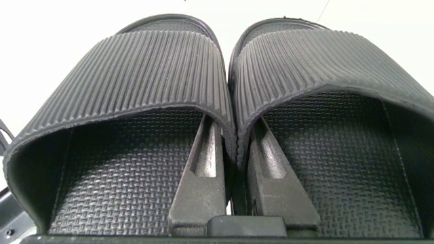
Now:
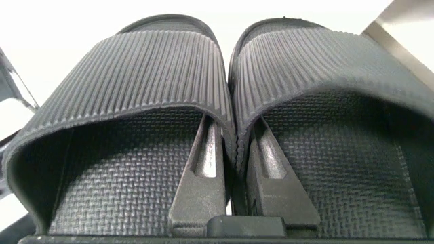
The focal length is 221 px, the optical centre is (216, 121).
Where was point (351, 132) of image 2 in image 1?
moved
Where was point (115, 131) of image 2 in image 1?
on the gripper
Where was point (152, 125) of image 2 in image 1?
on the gripper
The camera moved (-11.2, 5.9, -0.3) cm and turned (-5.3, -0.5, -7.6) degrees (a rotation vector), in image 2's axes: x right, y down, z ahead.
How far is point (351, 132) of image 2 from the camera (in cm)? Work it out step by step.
Same point in image 1: it moved, so can't triangulate
Depth ≈ 11.3 cm
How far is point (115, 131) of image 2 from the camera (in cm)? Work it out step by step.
Same point in image 1: it moves with the camera, so can't triangulate
Depth ≈ 9.8 cm
